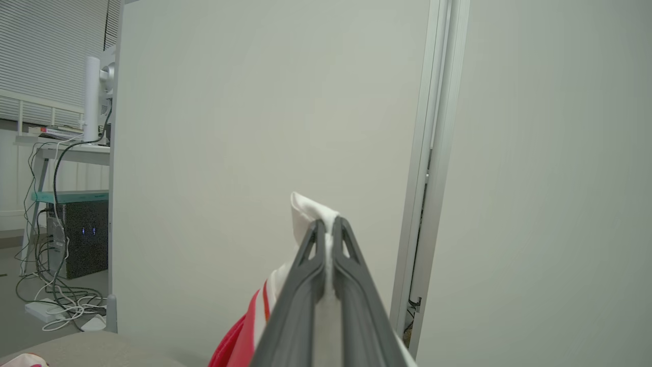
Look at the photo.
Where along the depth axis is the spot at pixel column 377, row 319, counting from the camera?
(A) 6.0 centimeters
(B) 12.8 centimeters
A

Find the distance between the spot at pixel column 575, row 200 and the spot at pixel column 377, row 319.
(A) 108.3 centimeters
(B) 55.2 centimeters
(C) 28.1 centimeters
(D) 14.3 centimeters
B

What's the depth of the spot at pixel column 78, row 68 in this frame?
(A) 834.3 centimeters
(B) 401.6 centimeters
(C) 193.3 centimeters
C

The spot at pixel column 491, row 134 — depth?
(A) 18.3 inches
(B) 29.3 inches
A

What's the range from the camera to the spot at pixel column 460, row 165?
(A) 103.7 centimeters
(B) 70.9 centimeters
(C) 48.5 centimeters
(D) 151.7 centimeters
C

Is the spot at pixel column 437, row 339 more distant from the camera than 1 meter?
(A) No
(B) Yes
A

